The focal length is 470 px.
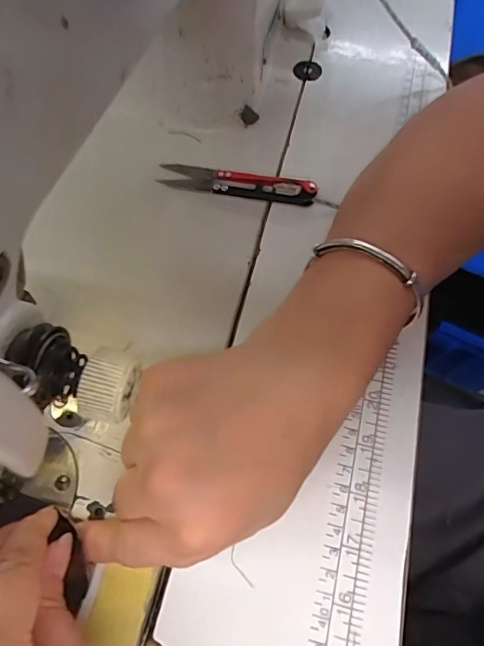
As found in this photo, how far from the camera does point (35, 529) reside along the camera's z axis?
0.200 meters

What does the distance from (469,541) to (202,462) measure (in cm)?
29.9

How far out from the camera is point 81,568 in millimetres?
216

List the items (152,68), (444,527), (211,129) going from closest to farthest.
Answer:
(152,68)
(211,129)
(444,527)

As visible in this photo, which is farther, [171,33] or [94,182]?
[94,182]

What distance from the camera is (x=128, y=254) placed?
29.9cm

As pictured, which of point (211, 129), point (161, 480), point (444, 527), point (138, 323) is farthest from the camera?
point (444, 527)

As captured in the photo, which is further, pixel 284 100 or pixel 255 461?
pixel 284 100

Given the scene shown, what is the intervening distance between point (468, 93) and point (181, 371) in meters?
0.237

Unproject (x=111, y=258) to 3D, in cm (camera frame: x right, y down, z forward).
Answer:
(-8.3, -4.1, 29.6)

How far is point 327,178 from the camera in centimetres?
33.3

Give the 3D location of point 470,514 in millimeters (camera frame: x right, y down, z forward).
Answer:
(186, 155, 379)

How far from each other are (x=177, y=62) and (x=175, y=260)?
12.4 cm

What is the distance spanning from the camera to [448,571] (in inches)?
14.54

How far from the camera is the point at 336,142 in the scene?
0.347m

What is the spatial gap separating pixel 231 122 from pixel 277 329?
0.628ft

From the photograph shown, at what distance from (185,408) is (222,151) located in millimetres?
219

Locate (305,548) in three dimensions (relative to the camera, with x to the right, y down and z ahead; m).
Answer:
(0.031, 0.111, 0.229)

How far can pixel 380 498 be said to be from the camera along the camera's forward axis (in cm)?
24.0

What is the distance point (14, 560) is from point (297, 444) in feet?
0.390

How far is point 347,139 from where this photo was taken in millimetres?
350

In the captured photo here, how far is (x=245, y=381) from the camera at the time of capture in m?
0.196
